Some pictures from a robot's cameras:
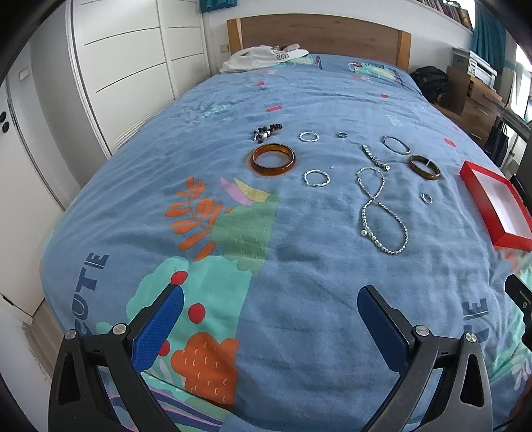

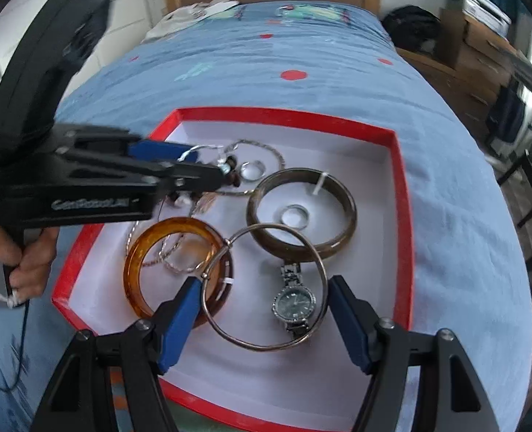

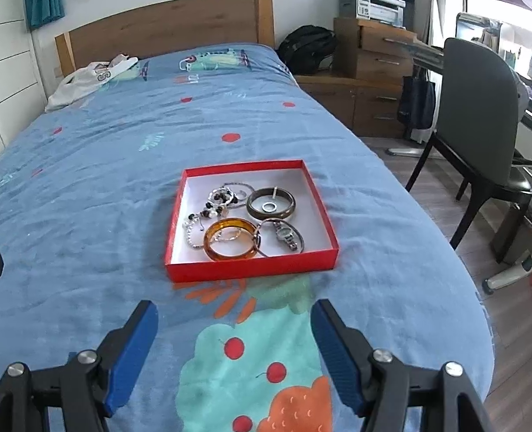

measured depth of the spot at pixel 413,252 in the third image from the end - 20.7cm
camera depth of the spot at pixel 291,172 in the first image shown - 31.1cm
